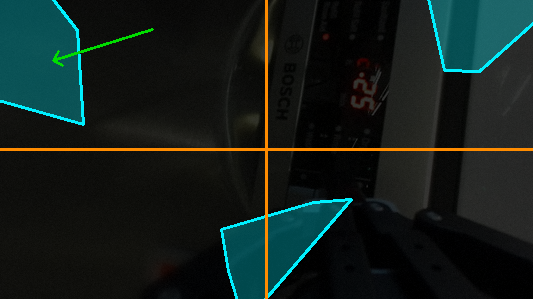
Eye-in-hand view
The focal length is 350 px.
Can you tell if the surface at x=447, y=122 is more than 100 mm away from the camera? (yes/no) Yes.
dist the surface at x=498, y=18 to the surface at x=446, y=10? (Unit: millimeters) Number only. 27
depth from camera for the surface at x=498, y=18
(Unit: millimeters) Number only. 179
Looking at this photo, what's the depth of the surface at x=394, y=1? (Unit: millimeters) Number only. 187
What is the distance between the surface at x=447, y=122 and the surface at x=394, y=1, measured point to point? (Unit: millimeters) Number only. 71
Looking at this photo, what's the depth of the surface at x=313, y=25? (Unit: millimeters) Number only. 200
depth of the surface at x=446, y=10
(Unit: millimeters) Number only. 178
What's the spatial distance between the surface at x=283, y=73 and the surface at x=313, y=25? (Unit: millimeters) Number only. 33
